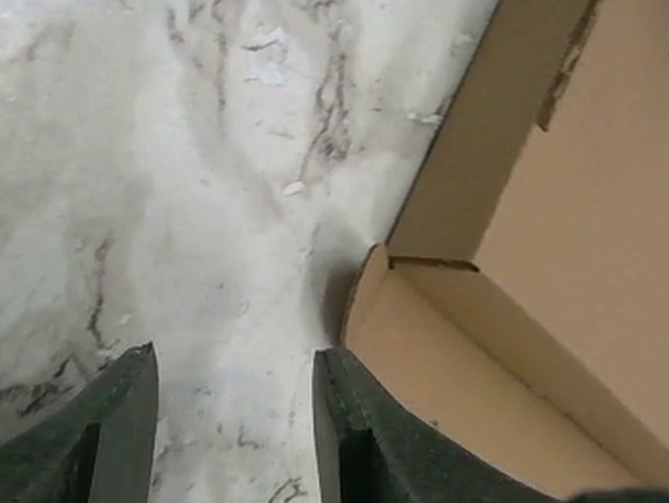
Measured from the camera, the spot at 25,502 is 73 millimeters away.
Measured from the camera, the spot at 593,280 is 208 millimeters away.
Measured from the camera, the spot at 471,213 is 187 millimeters away.
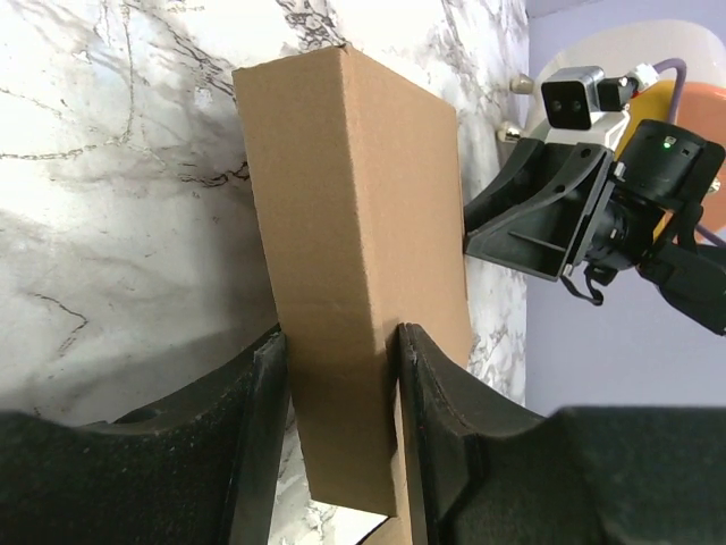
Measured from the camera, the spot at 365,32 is 242 millimeters away.
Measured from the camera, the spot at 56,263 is 108 millimeters away.
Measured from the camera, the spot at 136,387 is 127 millimeters away.
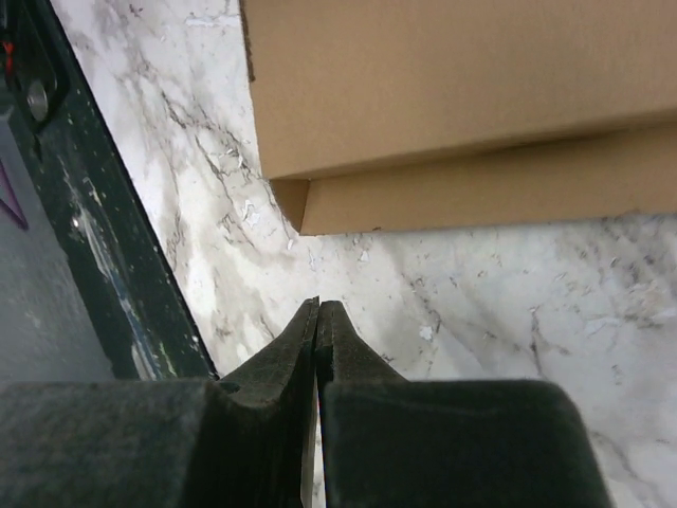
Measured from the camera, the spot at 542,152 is 132 millimeters away.
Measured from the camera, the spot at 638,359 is 140 millimeters away.
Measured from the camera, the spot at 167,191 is 269 millimeters away.
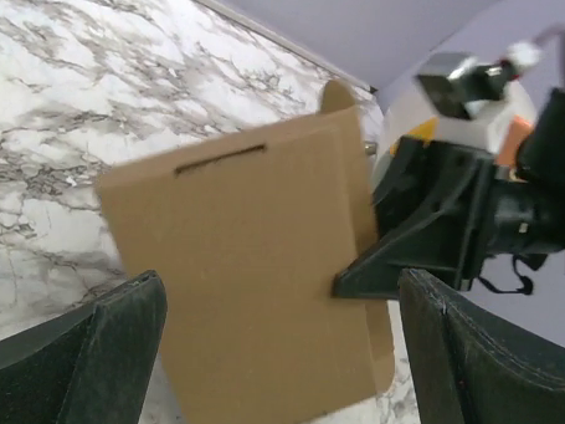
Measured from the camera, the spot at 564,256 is 746 millimeters away.
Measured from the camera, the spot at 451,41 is 915 millimeters away.
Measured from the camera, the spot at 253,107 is 623 millimeters away.
